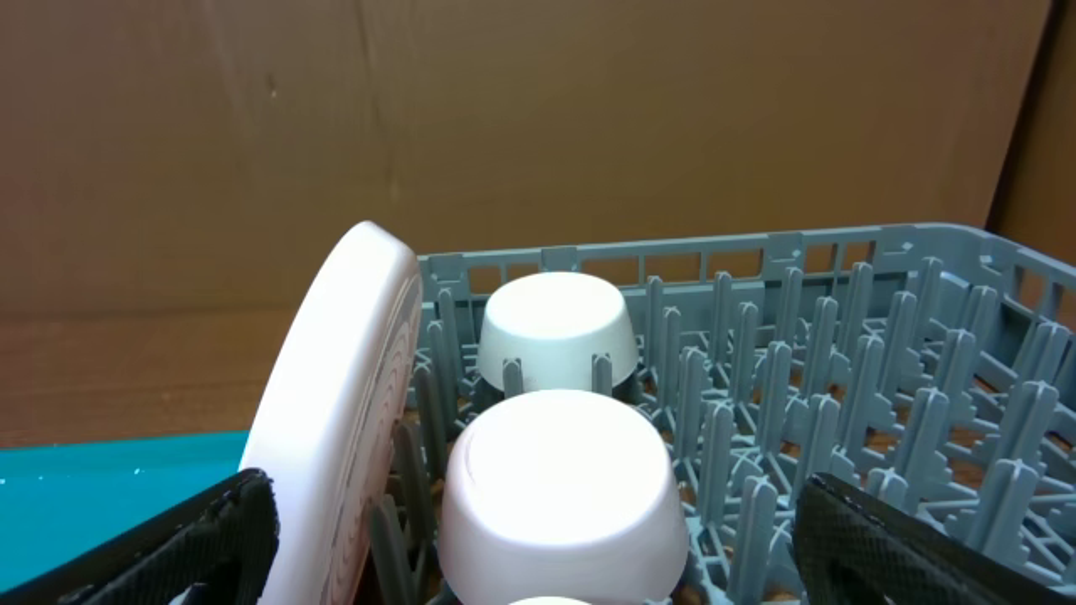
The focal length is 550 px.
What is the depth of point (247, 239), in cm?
60.2
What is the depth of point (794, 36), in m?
0.513
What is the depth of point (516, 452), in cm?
24.0
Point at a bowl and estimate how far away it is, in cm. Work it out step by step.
Location: (562, 513)
Endpoints: (444, 497), (678, 497)
Apparent size = 678 - 444 = 234 px
Real size ~ 9.8 cm
Distance from the camera = focal length * real size / apparent size = 550 * 9.8 / 234 = 23.0 cm
